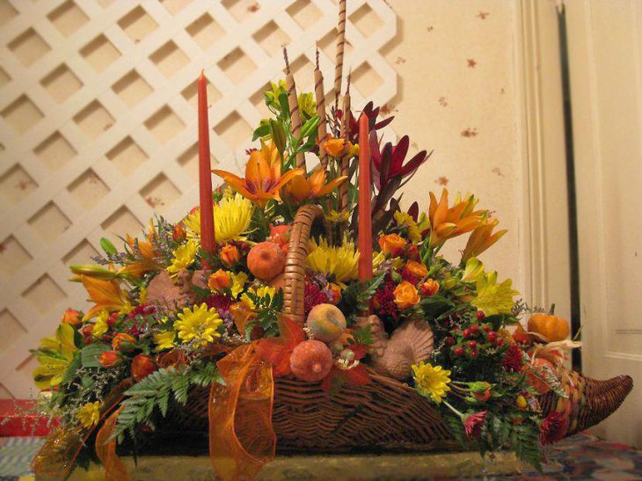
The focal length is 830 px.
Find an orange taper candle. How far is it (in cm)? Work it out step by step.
Pixel: (204, 174)
Endpoints: (200, 72), (207, 267)
Span in pixels = √((207 − 200)² + (267 − 72)²) = 195 px
Physical span ≈ 23.6 cm
Distance = focal length × physical span ÷ span in pixels = 830 × 23.6 ÷ 195 = 100.5 cm
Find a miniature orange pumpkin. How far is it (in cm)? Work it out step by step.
Pixel: (550, 325)
Endpoints: (528, 319), (569, 331)
Span in pixels = √((569 − 528)² + (331 − 319)²) = 43 px
Physical span ≈ 6.2 cm
Distance = focal length × physical span ÷ span in pixels = 830 × 6.2 ÷ 43 = 119.7 cm
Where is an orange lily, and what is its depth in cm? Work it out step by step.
Pixel: (260, 176)
Endpoints: (229, 185), (302, 169)
Span in pixels = √((302 − 229)² + (185 − 169)²) = 75 px
Physical span ≈ 9.3 cm
Distance = focal length × physical span ÷ span in pixels = 830 × 9.3 ÷ 75 = 102.9 cm
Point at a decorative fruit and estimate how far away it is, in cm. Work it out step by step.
Pixel: (311, 360)
Endpoints: (292, 371), (329, 350)
Span in pixels = √((329 − 292)² + (371 − 350)²) = 43 px
Physical span ≈ 4.4 cm
Distance = focal length × physical span ÷ span in pixels = 830 × 4.4 ÷ 43 = 84.9 cm
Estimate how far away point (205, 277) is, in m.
0.988
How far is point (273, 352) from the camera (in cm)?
87.0
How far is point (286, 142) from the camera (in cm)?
112.7
